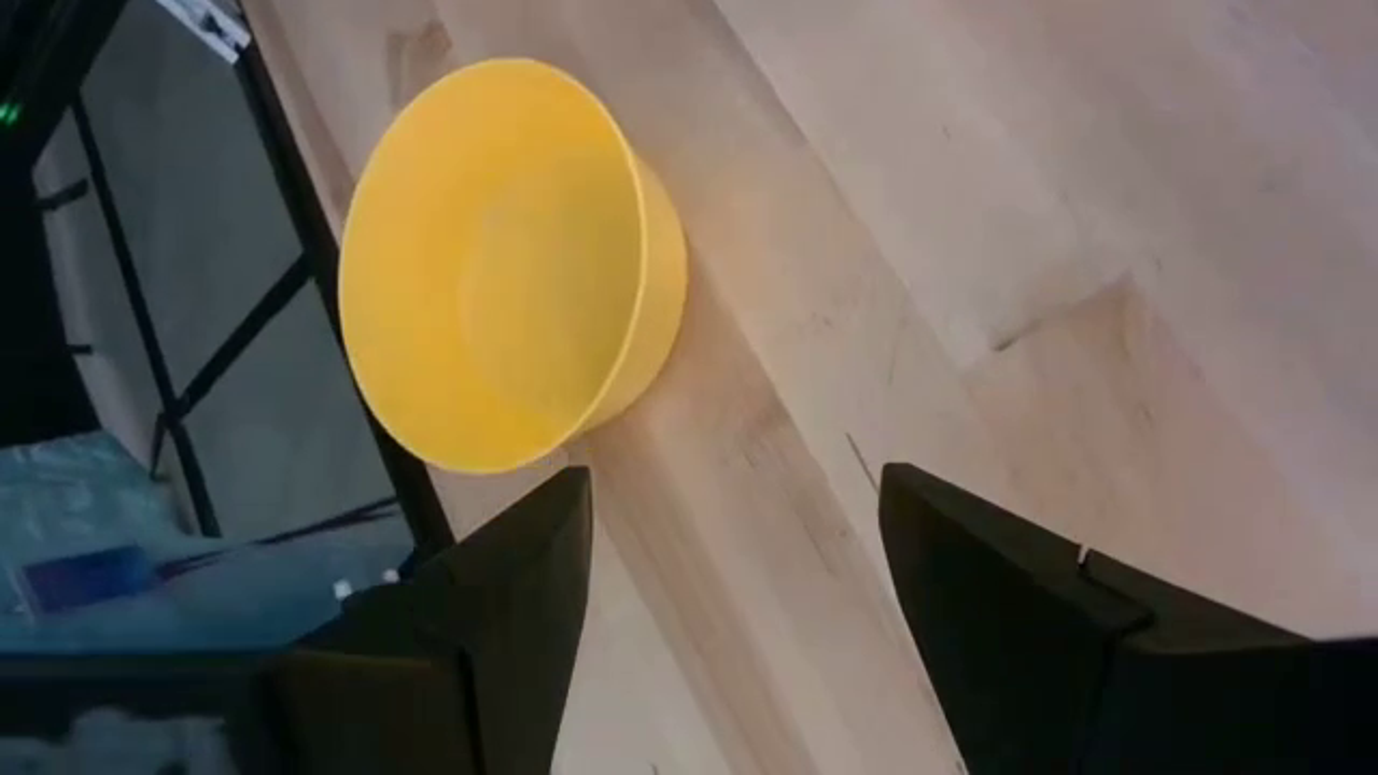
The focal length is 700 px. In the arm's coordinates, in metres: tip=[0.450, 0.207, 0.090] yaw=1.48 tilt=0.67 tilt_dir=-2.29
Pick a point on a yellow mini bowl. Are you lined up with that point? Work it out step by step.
Yellow mini bowl: pixel (513, 246)
Going straight down, the gripper lands at: (914, 465)
Offset right in the picture ≈ -0.138 m
Offset up in the picture ≈ 0.072 m
Picture right, in the arm's axes = (cos(yaw), sin(yaw)) = (cos(1.48), sin(1.48)) = (0.091, 0.996)
Picture up, in the arm's axes = (-sin(yaw), cos(yaw)) = (-0.996, 0.091)
Move = offset right × picture right + offset up × picture up = -0.138 × (0.091, 0.996) + 0.072 × (-0.996, 0.091) = (-0.084, -0.131) m
Goal = tip + move = (0.450, 0.207) + (-0.084, -0.131) = (0.366, 0.076) m
Length of the move = √((-0.084)² + (-0.131)²) = 0.156 m
Lined up (within 0.02 m)? 0.156 ≥ 0.02, so no
